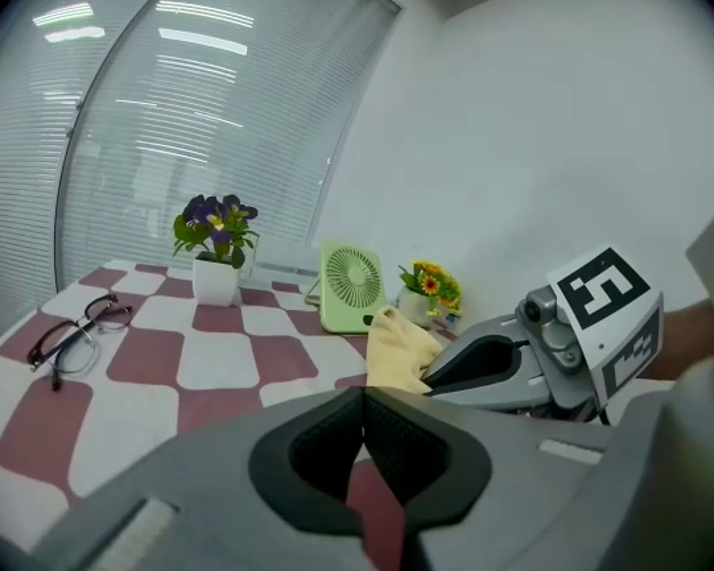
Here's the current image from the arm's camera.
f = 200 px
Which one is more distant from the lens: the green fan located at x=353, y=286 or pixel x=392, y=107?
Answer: Pixel x=392, y=107.
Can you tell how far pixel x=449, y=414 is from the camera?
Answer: About 6.8 centimeters.
